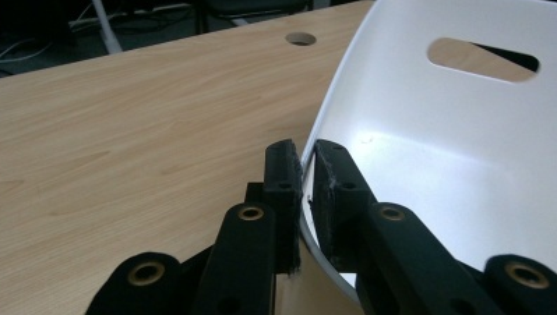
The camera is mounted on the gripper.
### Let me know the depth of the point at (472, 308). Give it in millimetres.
47mm

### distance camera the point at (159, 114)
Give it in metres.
0.338m

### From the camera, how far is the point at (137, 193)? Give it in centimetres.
26.2cm

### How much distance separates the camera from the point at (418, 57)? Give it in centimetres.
25.4cm

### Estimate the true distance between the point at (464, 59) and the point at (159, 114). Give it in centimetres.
45.3cm

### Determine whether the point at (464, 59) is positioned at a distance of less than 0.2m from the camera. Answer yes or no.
no

